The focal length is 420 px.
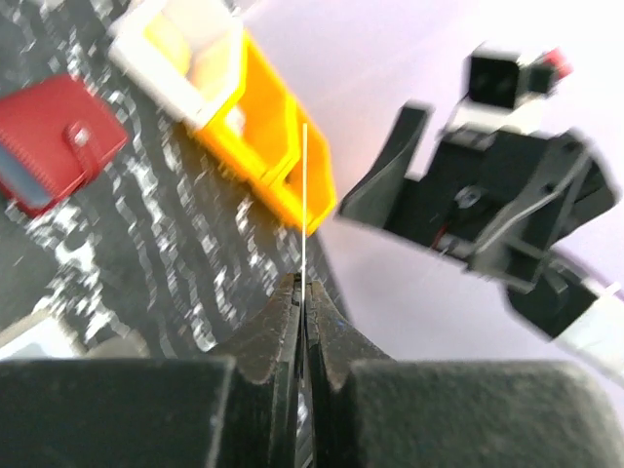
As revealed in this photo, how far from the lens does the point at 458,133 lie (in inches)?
12.87

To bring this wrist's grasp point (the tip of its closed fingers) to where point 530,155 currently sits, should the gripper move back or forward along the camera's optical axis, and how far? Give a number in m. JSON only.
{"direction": "forward", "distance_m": 0.123}

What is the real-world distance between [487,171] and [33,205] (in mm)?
307

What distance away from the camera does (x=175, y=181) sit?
476 mm

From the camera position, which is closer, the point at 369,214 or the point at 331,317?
the point at 331,317

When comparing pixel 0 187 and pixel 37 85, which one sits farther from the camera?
pixel 37 85

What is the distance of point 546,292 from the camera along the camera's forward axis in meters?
0.354

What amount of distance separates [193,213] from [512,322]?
527mm

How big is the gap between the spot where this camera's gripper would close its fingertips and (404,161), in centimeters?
20.0

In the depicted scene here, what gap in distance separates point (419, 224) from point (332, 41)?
22.40 inches

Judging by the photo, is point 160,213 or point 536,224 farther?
point 160,213

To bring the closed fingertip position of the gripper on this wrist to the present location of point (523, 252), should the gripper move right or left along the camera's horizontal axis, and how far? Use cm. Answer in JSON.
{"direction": "right", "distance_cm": 13.6}

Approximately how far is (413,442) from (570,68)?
0.768 m

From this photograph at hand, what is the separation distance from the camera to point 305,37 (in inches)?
31.12

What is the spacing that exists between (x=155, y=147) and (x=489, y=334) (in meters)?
0.581

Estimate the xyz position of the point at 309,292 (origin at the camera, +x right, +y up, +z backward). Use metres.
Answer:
(-0.001, -0.018, -0.126)

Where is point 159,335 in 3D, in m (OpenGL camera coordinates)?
(-0.134, -0.090, -0.367)

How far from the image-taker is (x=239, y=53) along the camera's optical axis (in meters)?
0.539

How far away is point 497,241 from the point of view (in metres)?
0.248

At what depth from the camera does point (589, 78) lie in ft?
2.071

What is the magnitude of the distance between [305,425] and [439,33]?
641 millimetres

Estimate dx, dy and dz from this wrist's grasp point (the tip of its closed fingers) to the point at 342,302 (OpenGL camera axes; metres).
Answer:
(0.060, -0.107, -0.624)

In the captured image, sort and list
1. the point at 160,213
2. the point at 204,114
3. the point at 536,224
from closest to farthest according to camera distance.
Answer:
the point at 536,224 < the point at 160,213 < the point at 204,114

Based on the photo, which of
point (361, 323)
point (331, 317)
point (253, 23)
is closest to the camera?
point (331, 317)

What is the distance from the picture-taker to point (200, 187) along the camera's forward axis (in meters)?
0.521

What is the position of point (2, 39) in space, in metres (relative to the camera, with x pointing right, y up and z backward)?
(-0.249, 0.157, -0.335)

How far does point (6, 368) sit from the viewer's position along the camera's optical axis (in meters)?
0.033
